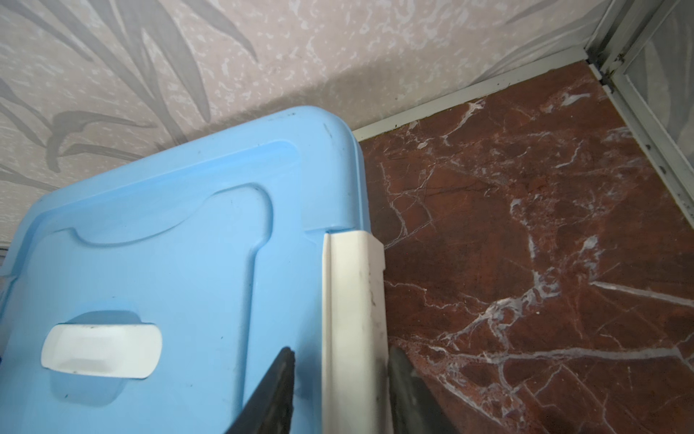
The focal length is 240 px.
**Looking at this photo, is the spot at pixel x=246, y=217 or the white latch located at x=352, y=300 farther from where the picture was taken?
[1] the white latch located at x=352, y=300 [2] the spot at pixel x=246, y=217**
2

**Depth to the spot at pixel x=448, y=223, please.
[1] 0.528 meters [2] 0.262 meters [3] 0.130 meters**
2

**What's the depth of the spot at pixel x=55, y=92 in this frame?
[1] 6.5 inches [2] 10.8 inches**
2

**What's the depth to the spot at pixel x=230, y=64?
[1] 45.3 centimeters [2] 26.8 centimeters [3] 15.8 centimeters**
2

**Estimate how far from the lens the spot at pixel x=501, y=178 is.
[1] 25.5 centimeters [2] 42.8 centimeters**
1

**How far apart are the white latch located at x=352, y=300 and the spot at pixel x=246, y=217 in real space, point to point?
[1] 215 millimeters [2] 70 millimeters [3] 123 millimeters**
2

